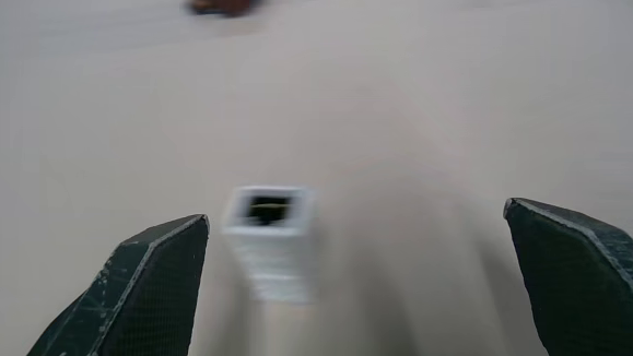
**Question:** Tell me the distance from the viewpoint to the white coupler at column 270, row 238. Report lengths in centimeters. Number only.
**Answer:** 10.3

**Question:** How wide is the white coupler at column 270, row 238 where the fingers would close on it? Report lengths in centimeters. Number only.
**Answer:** 2.0

